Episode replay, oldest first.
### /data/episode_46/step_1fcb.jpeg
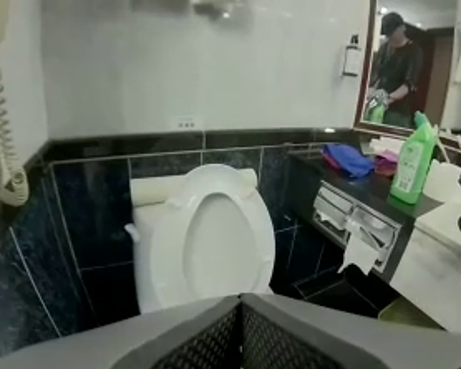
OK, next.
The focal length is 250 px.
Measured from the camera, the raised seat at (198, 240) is 26.3 in away.
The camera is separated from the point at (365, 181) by 28.6 in.
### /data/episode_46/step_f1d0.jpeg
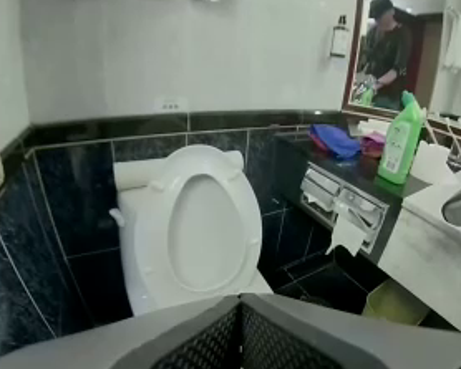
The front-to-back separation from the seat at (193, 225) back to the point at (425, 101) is 10.1 in.
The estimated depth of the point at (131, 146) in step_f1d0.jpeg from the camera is 28.8 in.
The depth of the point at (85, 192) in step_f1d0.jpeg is 28.7 in.
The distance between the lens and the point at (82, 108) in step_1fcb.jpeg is 24.4 in.
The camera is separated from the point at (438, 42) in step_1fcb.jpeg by 32.8 in.
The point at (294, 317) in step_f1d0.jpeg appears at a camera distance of 3.2 in.
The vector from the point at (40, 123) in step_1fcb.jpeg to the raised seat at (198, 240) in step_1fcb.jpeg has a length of 20.5 in.
